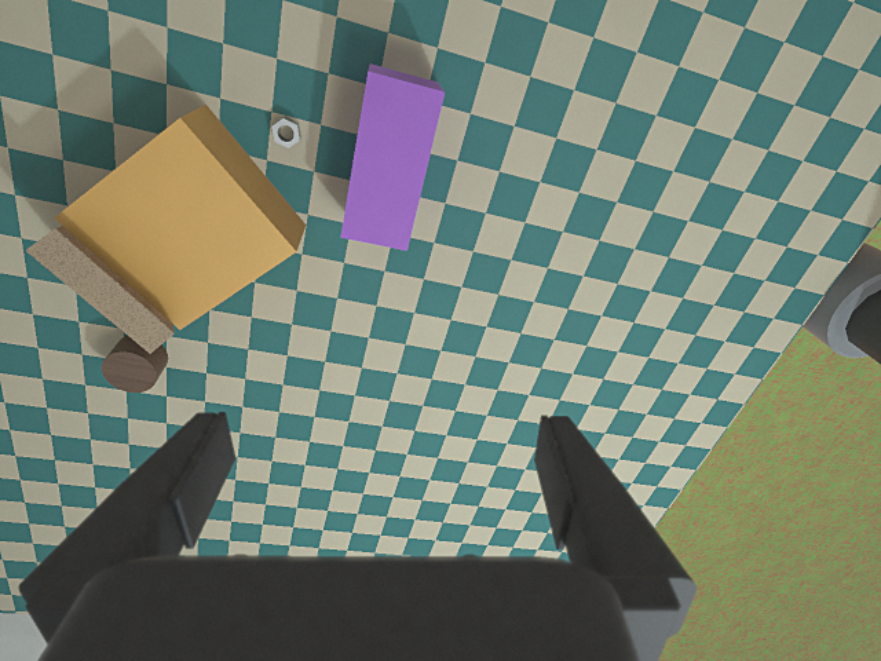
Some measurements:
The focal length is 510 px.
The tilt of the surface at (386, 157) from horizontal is 0°.
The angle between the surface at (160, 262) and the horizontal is 0°.
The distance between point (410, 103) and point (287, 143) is 9.3 centimetres.
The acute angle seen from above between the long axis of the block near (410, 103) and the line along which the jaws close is 77°.
